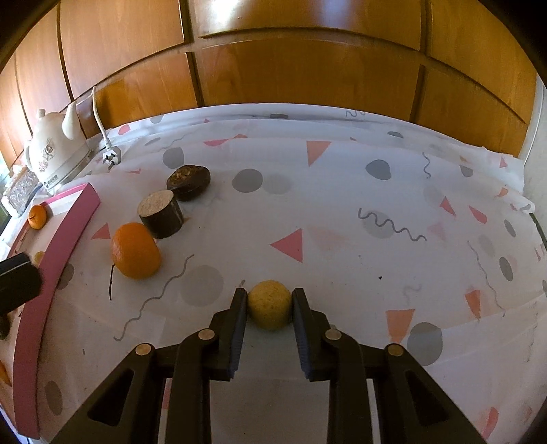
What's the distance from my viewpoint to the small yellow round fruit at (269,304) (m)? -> Roughly 0.105 meters from the viewpoint.
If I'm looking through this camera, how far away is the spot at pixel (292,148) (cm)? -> About 20.0 centimeters from the camera.
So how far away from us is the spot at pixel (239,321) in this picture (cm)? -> 9.3 centimeters.
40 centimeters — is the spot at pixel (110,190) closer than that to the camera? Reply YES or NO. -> YES
